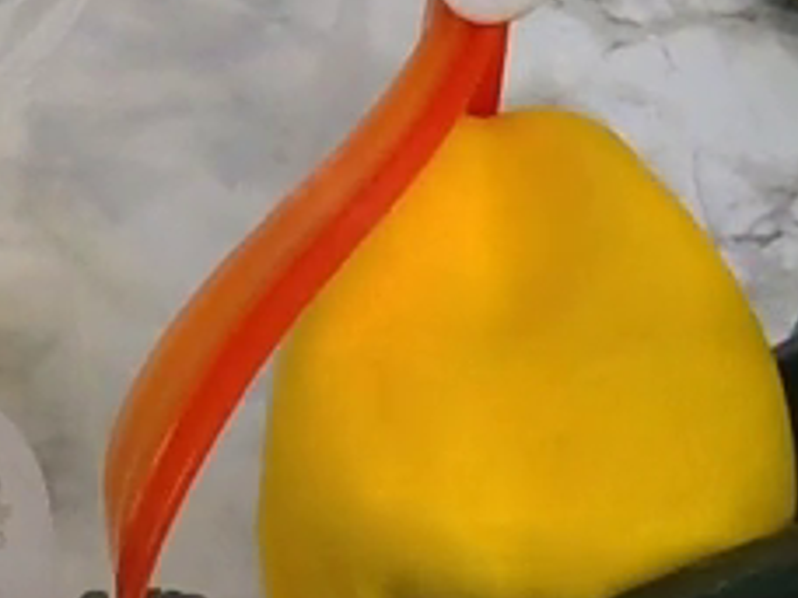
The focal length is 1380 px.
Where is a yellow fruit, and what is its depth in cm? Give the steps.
Position in the image: (526, 417)
Endpoints: (262, 502), (726, 273)
Size in the image = √((726 - 262)² + (502 - 273)²) = 517 px
Physical size ≈ 6.3 cm
Depth = focal length × physical size / size in the image = 1380 × 6.3 / 517 = 16.8 cm
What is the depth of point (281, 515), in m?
0.173
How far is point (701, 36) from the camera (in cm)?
57.9
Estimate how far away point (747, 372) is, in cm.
16.4
